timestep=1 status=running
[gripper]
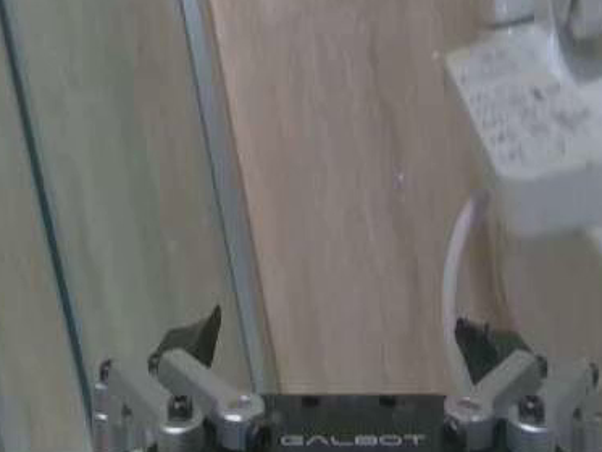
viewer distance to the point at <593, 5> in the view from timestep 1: 36 centimeters
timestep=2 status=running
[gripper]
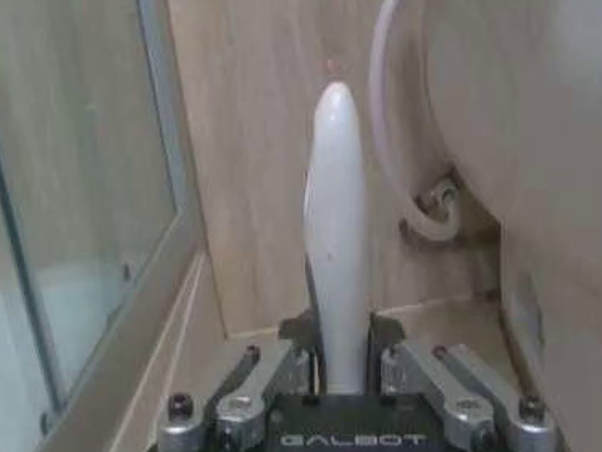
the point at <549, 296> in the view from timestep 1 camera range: 45 centimeters
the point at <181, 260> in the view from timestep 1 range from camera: 73 centimeters
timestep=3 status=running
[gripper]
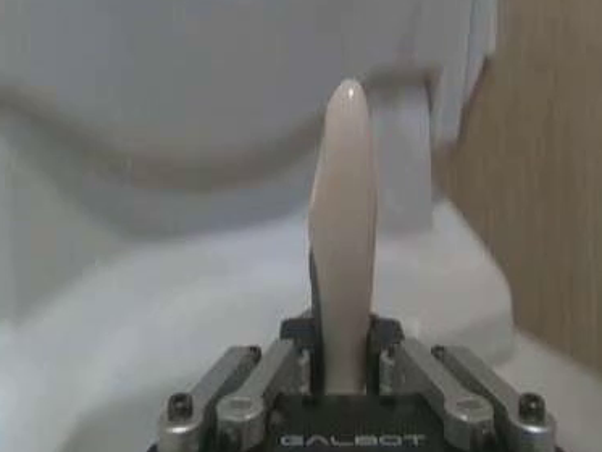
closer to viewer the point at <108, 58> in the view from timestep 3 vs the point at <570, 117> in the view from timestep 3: The point at <108, 58> in the view from timestep 3
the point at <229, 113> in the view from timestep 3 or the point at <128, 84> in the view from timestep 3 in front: The point at <128, 84> in the view from timestep 3
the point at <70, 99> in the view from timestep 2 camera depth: 61 centimeters
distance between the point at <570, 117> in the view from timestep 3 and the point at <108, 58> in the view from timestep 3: 54 centimeters
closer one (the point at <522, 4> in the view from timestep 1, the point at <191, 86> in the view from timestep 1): The point at <522, 4> in the view from timestep 1
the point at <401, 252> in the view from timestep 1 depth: 72 centimeters
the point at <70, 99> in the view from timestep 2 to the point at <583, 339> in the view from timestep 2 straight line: 59 centimeters
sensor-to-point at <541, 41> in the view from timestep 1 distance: 45 centimeters
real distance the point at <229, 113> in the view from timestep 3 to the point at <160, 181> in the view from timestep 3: 5 centimeters
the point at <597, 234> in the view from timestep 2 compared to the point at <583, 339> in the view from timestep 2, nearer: The point at <597, 234> in the view from timestep 2
